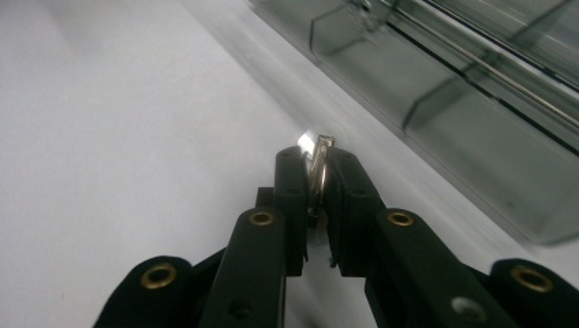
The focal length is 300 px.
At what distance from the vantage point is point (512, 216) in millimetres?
111

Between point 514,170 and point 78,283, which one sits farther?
point 514,170

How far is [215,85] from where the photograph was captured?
14.4 cm

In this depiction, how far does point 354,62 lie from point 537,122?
0.09 meters

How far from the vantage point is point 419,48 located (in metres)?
0.16

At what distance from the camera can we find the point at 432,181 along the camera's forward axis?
11.9 cm

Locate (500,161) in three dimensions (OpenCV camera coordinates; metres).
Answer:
(0.089, -0.001, 0.124)

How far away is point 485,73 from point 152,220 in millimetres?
171

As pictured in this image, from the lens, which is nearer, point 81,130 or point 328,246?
point 328,246

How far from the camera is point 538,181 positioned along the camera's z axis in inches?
4.71

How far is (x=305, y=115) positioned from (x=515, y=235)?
9.4cm

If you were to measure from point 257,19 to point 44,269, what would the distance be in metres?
0.15

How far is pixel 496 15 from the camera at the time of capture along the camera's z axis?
0.18 meters

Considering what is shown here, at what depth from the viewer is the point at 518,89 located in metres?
0.15

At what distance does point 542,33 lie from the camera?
169 millimetres

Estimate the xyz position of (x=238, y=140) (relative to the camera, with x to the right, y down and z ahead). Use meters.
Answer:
(-0.022, -0.010, 0.128)

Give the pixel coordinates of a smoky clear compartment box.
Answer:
(479, 103)
